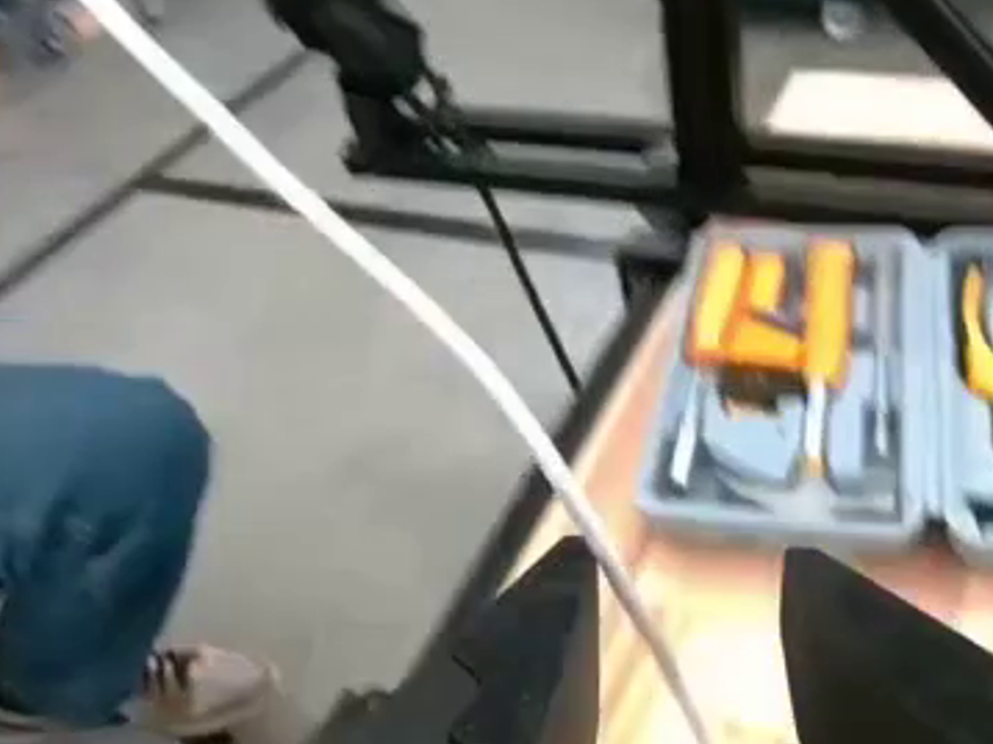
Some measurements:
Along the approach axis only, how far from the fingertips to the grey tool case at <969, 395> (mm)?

287

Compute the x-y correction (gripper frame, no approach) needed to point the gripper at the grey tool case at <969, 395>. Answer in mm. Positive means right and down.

[+150, +73]

